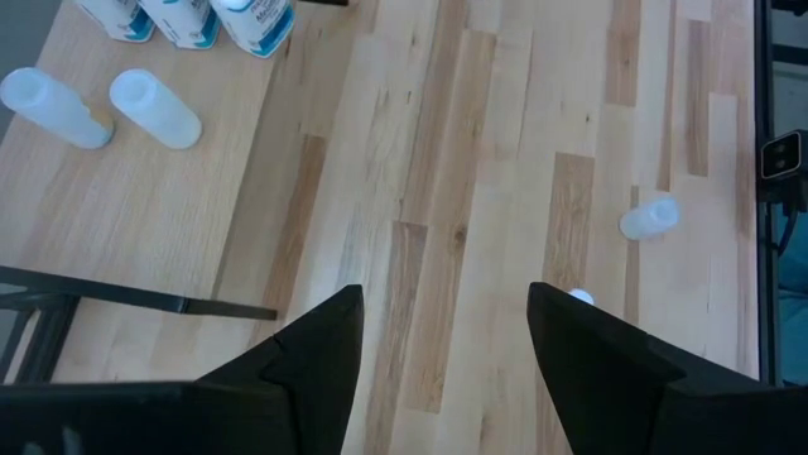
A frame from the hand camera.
<question>Using a depth slice that isolates whichever of the small white-capped medicine bottle near 652,219 and the white bottle near 38,96 is nearer, would the slice contain the white bottle near 38,96? Answer in JSON.</question>
<answer>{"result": "yes"}</answer>
<question>Suppose the frame gets spun around a half turn. Would the white bottle near 38,96 then be to the right or left of the small white-capped medicine bottle near 652,219? Answer in JSON.</question>
<answer>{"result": "right"}</answer>
<question>To make the white bottle near 38,96's bounding box enclose the small white-capped medicine bottle near 652,219 as well, do you extend it on the right or left side? Answer in JSON.</question>
<answer>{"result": "right"}</answer>
<question>Ranked by vertical place in the image, with rank 1 nearest the top edge, which of the small white-capped medicine bottle near 652,219 or the white bottle near 38,96 has the lower-numbered rank? Answer in JSON.</question>
<answer>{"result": "the white bottle"}</answer>
<question>In a re-render with exponential distance fog, which would show weaker contrast, the white bottle near 38,96 or the small white-capped medicine bottle near 652,219? Answer in JSON.</question>
<answer>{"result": "the small white-capped medicine bottle"}</answer>
